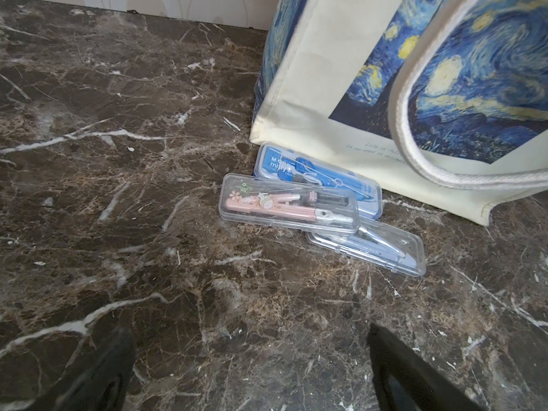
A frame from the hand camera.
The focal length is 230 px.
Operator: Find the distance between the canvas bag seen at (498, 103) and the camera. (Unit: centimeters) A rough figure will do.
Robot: Roughly 22 centimeters
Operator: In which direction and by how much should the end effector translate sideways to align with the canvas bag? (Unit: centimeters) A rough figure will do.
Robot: Right by 23 centimeters
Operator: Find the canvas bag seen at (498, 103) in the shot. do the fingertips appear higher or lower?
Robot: Lower
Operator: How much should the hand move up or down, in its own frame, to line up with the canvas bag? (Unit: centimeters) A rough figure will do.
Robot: Up by 7 centimeters
